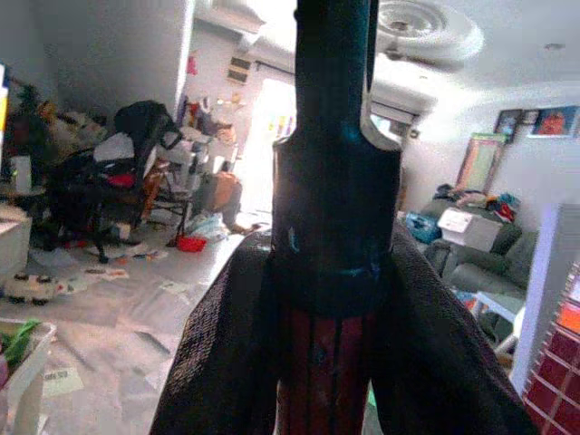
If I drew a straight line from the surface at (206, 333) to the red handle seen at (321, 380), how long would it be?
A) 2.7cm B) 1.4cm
A
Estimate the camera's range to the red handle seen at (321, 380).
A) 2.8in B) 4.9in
A
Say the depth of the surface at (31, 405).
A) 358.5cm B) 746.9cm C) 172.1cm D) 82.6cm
D
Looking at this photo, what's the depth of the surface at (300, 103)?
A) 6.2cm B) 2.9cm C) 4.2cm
A
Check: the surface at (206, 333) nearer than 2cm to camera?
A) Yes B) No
B
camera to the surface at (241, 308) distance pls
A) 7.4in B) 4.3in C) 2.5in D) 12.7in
C
